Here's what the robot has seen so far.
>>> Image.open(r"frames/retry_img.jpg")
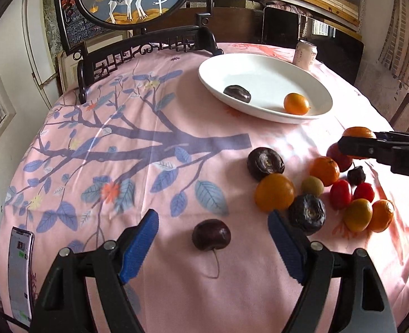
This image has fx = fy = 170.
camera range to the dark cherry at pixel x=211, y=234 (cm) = 12
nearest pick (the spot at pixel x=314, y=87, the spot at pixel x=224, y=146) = spot at pixel x=224, y=146
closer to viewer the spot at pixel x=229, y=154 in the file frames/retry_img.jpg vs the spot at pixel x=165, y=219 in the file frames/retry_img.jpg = spot at pixel x=165, y=219 in the file frames/retry_img.jpg
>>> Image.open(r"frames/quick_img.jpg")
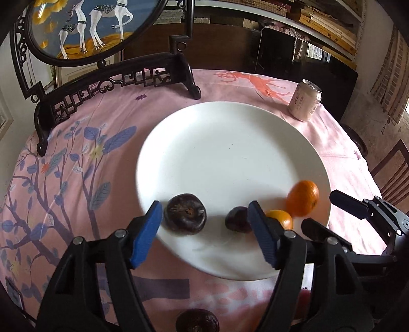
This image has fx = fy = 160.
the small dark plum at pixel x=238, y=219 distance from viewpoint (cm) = 14
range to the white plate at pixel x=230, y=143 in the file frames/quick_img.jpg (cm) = 23
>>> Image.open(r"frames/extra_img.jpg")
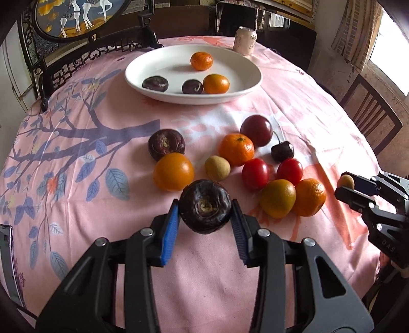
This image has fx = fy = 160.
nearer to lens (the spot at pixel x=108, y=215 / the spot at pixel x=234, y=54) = spot at pixel x=108, y=215
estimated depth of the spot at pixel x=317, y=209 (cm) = 12
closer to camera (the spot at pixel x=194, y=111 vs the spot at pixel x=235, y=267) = spot at pixel x=235, y=267
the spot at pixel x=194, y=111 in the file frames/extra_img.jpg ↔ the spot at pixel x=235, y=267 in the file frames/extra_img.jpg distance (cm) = 20
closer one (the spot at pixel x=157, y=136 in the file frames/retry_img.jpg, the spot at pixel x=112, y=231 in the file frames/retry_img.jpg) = spot at pixel x=112, y=231 in the file frames/retry_img.jpg
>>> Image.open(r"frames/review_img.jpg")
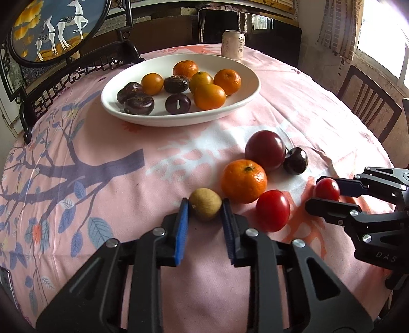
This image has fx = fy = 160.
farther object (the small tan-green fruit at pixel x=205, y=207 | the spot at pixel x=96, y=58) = spot at pixel x=96, y=58
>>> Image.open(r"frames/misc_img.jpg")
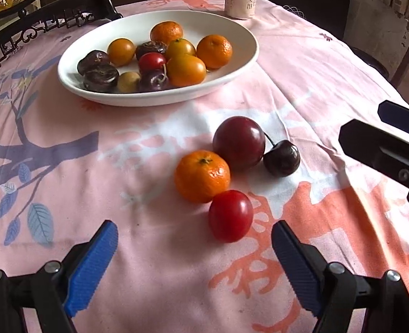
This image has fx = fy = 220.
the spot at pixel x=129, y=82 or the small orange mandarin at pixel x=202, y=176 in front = small orange mandarin at pixel x=202, y=176
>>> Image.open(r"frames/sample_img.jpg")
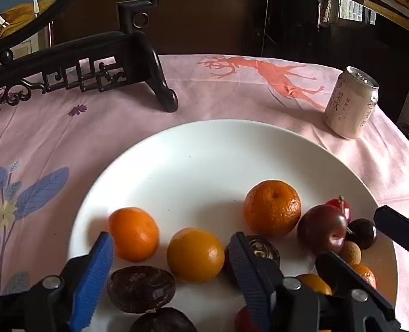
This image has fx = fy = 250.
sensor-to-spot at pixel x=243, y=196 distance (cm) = 21
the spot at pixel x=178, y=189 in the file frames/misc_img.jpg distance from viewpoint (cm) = 15
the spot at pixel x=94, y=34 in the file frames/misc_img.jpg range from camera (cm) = 27
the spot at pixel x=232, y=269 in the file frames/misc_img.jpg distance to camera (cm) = 13
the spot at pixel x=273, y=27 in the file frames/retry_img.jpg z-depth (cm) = 76
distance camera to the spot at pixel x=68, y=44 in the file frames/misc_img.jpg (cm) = 32
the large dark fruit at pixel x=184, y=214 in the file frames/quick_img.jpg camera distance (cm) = 14
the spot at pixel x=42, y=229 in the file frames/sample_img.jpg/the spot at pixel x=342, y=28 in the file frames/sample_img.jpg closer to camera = spot at pixel x=42, y=229 in the file frames/sample_img.jpg
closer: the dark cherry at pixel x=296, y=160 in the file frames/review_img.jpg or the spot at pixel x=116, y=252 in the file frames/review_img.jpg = spot at pixel x=116, y=252 in the file frames/review_img.jpg
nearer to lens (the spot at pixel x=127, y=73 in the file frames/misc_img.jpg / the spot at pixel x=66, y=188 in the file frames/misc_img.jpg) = spot at pixel x=66, y=188 in the file frames/misc_img.jpg
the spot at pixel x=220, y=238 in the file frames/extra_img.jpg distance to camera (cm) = 13
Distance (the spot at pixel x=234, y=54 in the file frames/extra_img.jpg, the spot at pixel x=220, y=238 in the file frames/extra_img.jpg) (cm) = 37
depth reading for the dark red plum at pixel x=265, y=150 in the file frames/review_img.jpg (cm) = 13
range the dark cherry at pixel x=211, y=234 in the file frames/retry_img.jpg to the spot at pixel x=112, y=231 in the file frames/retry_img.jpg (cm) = 10
